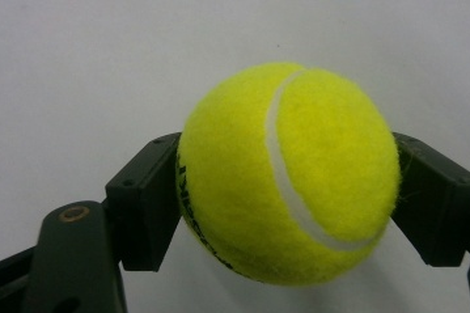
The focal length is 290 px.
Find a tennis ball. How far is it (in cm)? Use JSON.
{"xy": [287, 160], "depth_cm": 6.4}
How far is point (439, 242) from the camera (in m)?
0.08
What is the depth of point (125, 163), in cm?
12.8
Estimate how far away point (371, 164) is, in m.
0.07
